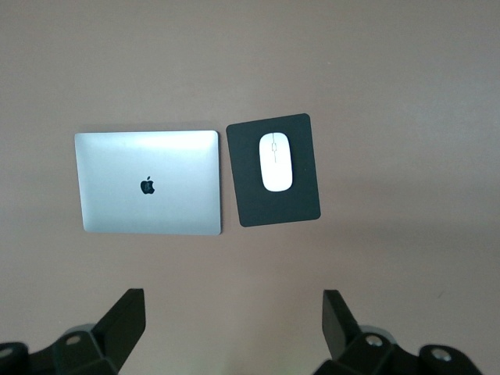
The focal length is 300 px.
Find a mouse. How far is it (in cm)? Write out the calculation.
Location: (273, 144)
Edge pixels: (272, 133), (279, 190)
Span in pixels = √((279 − 272)² + (190 − 133)²) = 57 px
True span ≈ 11.1 cm
Depth = focal length × true span / span in pixels = 300 × 11.1 / 57 = 58.4 cm
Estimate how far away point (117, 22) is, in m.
0.587
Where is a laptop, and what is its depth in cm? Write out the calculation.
Location: (146, 181)
Edge pixels: (147, 132), (148, 233)
Span in pixels = √((148 − 147)² + (233 − 132)²) = 101 px
True span ≈ 20.9 cm
Depth = focal length × true span / span in pixels = 300 × 20.9 / 101 = 62.1 cm
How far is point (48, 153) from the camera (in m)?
0.643
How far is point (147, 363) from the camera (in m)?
0.697
